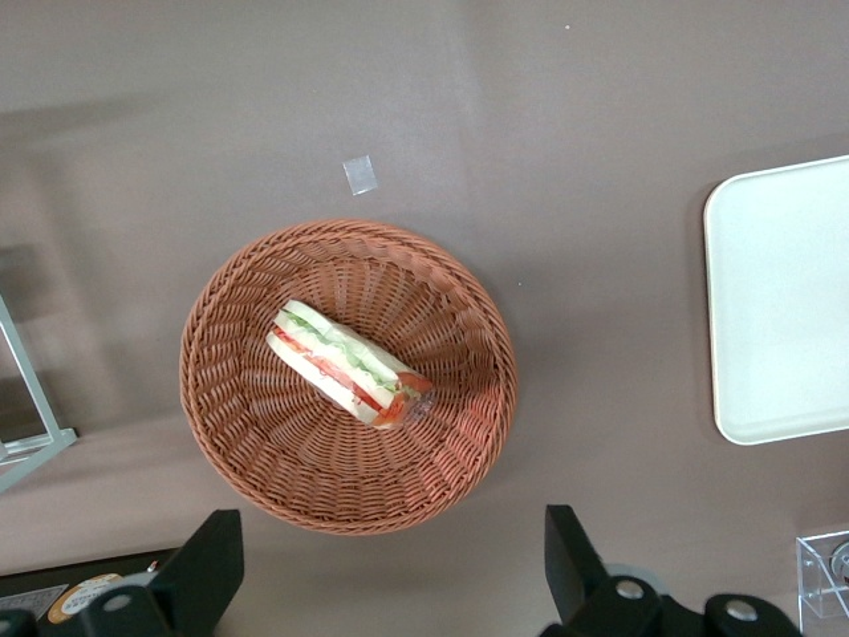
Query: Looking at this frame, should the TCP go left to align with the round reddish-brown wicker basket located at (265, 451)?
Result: yes
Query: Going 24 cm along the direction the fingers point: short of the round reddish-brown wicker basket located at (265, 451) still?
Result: yes
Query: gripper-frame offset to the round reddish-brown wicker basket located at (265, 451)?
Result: left 14.5 cm; down 12.6 cm; forward 32.4 cm
